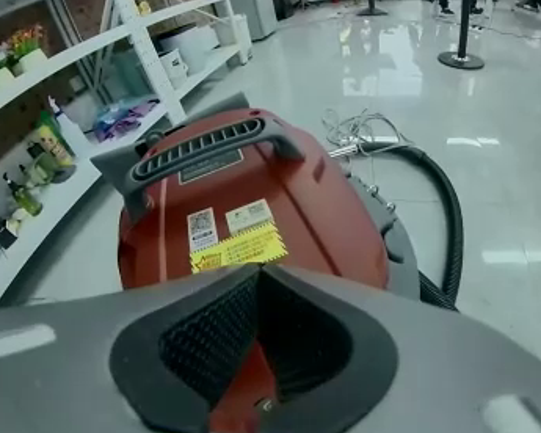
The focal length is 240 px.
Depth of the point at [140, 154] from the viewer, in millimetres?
Somewhere near 299 mm.
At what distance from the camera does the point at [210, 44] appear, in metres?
Approximately 1.963 m.
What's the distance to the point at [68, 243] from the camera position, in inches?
Around 30.9 in.
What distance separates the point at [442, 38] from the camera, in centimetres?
124.5 cm.
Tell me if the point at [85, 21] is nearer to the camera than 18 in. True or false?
False.
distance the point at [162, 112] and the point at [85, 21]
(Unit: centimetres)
90.5 cm
